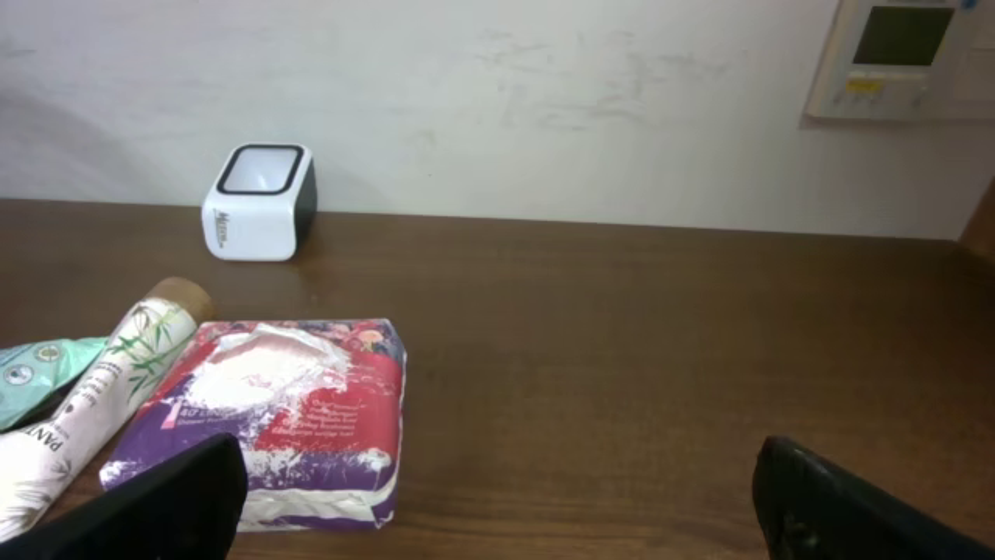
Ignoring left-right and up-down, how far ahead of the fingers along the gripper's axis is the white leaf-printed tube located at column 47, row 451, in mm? 124 millimetres
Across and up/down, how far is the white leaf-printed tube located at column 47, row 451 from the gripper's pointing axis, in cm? 23.0 centimetres left; 11.7 centimetres down
